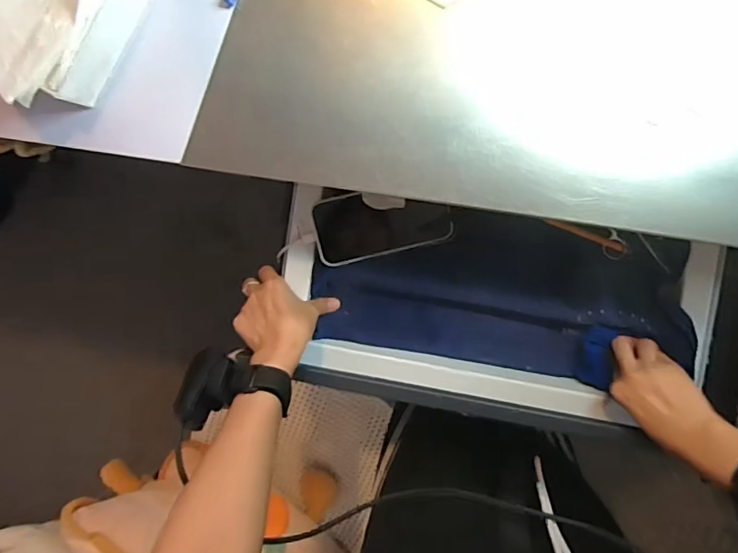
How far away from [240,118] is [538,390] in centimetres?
41.2

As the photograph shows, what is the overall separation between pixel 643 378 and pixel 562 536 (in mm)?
170

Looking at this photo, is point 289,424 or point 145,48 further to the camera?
point 289,424

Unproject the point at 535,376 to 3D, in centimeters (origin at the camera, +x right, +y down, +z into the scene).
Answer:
(18.8, 11.0, 55.7)

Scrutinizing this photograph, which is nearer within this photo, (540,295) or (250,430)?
(250,430)

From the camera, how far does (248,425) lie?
0.42 meters

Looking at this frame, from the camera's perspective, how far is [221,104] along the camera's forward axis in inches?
16.49

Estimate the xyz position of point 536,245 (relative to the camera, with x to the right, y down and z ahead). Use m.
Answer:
(0.191, -0.036, 0.547)

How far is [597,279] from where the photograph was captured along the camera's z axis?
526 mm

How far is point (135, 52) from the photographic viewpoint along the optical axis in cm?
42.9

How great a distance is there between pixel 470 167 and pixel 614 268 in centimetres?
24.1

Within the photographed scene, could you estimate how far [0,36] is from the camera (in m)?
0.40

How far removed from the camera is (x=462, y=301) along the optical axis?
56.3 centimetres

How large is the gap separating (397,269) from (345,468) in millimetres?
453

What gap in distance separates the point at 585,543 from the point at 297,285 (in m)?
0.37

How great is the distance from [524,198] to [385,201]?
167mm

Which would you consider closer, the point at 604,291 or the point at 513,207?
the point at 513,207

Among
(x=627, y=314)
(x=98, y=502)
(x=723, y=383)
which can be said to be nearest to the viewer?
(x=627, y=314)

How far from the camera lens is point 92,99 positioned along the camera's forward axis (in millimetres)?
436

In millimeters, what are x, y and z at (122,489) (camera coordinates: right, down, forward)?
(-405, 347, 901)

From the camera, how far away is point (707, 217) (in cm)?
35.5

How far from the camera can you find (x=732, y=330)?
3.480 feet

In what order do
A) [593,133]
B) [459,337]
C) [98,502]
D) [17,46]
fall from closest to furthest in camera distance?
[593,133]
[17,46]
[459,337]
[98,502]
